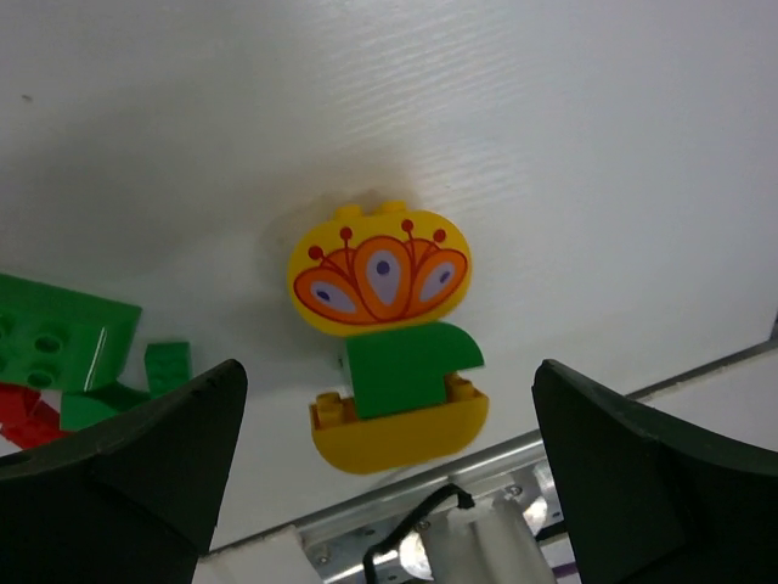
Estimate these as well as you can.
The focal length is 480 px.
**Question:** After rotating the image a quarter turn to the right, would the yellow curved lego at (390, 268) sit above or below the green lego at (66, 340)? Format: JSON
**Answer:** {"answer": "below"}

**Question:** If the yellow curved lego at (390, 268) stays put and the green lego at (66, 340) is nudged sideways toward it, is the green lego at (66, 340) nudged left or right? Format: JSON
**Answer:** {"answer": "right"}

